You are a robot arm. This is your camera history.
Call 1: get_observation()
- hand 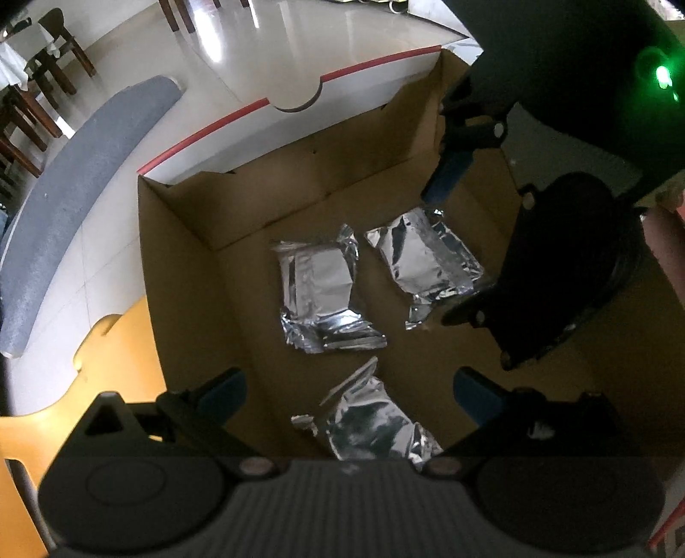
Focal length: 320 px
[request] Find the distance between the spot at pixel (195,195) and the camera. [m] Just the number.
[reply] 0.195
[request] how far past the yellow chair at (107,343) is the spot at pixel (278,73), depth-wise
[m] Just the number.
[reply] 0.556
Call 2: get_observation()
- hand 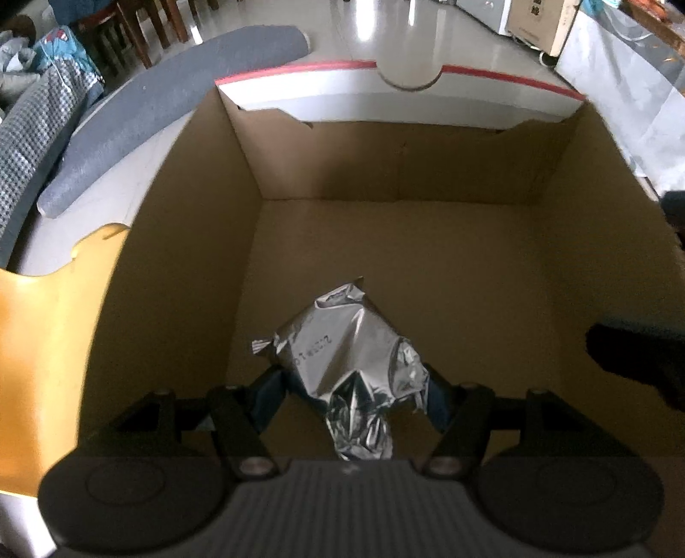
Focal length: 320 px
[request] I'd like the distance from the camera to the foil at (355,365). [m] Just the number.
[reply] 0.137
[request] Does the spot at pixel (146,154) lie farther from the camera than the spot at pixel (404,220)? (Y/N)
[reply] Y
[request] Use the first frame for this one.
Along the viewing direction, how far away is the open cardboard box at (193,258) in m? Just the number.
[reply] 0.204
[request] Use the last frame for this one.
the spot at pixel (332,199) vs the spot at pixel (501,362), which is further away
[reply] spot at pixel (332,199)
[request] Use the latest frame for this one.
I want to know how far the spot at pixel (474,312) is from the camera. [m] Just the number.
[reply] 0.200
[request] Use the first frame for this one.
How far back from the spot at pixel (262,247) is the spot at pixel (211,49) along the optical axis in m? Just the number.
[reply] 0.719
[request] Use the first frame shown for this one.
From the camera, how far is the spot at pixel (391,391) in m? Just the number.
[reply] 0.201
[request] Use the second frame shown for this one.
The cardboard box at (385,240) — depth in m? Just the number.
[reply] 0.223
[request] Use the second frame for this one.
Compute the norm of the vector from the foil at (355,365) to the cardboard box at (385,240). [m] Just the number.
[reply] 0.113
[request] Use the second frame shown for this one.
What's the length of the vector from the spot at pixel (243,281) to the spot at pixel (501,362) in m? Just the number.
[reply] 0.182
